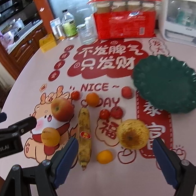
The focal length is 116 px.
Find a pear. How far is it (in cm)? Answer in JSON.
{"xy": [132, 134], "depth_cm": 22.5}
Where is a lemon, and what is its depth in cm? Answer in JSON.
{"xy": [105, 157], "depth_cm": 23.4}
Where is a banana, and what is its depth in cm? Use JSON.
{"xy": [84, 134], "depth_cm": 25.5}
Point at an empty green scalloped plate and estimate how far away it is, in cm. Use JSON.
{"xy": [168, 84], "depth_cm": 33.3}
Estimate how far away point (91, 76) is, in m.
0.386
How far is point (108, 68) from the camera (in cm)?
40.0
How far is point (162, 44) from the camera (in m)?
0.459
